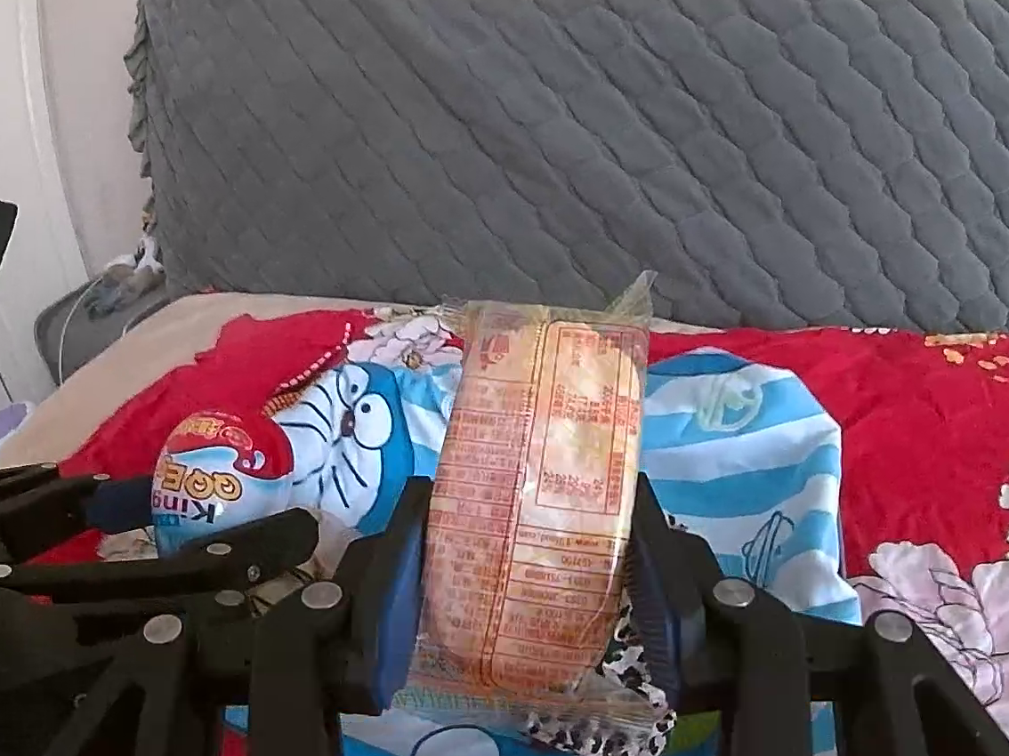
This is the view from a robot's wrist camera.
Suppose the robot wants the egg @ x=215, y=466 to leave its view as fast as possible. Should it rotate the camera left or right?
right
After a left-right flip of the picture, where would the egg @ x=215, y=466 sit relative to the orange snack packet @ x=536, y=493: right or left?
right
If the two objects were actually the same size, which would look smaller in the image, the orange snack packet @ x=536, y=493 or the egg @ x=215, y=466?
the egg
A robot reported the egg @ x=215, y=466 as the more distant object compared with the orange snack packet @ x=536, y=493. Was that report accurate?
yes
